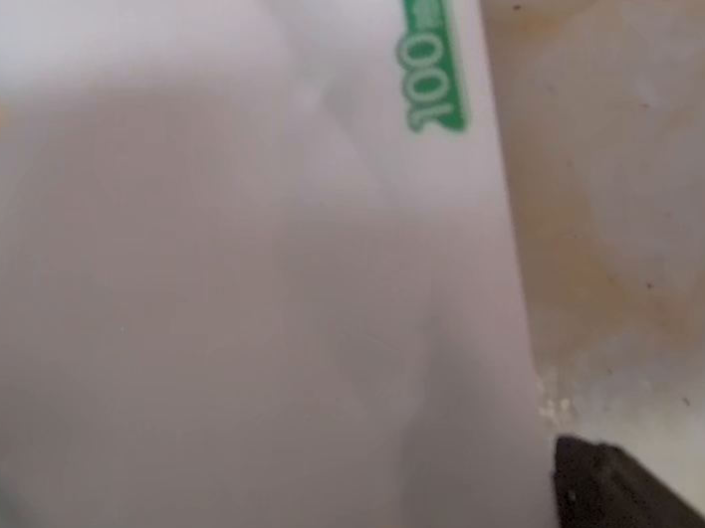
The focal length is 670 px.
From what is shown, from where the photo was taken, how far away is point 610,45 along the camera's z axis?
0.135 meters

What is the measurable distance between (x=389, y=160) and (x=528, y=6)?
0.066m

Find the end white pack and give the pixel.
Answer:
(193, 211)

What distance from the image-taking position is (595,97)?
138 millimetres

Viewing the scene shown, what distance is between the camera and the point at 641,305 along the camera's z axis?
0.148 metres

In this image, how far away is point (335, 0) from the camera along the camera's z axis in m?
0.080

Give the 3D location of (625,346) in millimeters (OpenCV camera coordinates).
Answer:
(53, 13, 150)

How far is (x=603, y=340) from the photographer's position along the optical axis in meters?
0.150

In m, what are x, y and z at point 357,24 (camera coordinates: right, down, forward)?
(0.001, -0.028, 0.081)

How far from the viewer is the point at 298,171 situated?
0.085 m

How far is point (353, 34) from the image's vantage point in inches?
3.19

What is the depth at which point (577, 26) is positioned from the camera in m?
0.134

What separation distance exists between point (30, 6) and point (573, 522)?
3.88 inches

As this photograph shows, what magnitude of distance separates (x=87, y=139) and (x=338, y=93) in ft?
0.109
